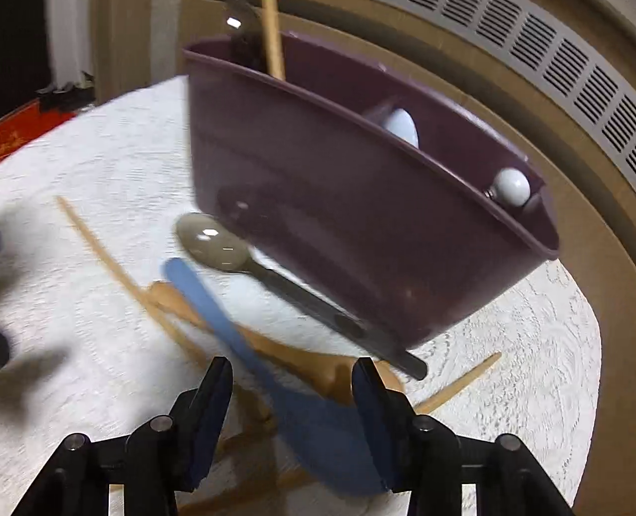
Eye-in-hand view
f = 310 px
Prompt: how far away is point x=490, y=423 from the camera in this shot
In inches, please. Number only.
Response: 5.9

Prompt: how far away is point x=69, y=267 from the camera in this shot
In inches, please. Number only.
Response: 5.4

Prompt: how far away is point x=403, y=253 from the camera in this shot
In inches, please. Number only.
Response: 4.9

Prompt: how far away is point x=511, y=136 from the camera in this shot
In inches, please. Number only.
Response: 9.9

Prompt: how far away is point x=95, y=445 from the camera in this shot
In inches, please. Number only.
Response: 2.2

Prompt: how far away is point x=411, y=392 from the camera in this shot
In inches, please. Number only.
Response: 5.9

